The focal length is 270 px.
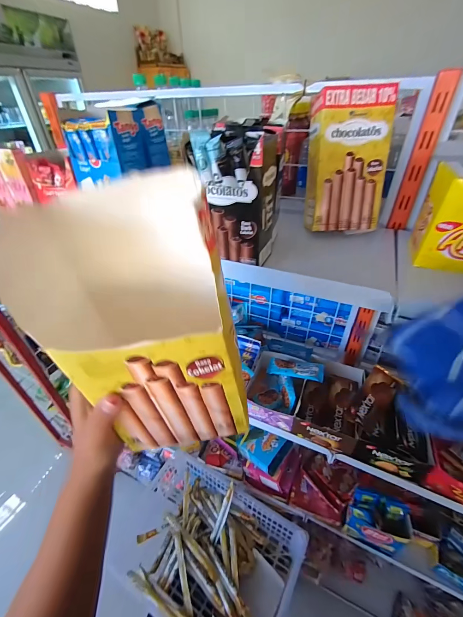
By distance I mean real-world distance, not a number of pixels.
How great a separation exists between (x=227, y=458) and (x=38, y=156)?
0.95 meters

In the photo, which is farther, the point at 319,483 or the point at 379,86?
the point at 319,483

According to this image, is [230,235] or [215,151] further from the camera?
[230,235]

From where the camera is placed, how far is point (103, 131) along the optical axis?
0.37 metres

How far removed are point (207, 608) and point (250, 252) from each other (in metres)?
0.87

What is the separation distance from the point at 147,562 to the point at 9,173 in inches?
38.64

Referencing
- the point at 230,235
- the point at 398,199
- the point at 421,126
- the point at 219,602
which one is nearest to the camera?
the point at 230,235

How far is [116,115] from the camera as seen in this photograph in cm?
37.4

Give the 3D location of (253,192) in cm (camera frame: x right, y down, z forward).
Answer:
(2.7, -14.5, 34.2)

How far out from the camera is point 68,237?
204 mm

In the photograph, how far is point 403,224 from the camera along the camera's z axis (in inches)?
20.78

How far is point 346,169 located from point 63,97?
730 mm

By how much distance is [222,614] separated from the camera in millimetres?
650

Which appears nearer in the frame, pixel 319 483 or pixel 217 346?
pixel 217 346

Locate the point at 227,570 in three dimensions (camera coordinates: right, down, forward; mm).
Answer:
(-10, 679, 706)

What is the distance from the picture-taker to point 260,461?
793mm

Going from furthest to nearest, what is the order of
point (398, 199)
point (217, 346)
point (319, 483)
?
point (319, 483) → point (398, 199) → point (217, 346)

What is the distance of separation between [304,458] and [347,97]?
0.93 meters

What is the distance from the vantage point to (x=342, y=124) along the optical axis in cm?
42.8

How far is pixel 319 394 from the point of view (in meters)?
0.68

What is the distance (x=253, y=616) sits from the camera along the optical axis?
0.64 m

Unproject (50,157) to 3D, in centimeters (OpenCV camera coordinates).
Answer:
(-32.4, -27.0, 48.7)

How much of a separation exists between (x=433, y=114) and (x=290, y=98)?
23.9cm
